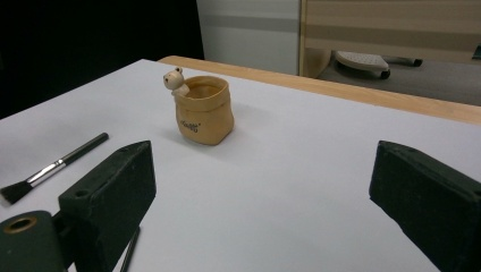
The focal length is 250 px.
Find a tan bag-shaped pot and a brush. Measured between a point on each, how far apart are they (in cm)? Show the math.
Tan bag-shaped pot: at (204, 116), depth ≈ 32.2 cm
Brush: at (14, 192), depth ≈ 30.0 cm
Gap across the image ≈ 25.0 cm
Depth gap = 32.2 - 30.0 = 2.2 cm
Straight-line distance = sqrt(gap across the image^2 + depth gap^2) = sqrt(25.0^2 + 2.2^2) = 25.1 cm
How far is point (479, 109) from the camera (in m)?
0.389
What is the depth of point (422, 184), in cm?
7.3
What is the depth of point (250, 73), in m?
0.591
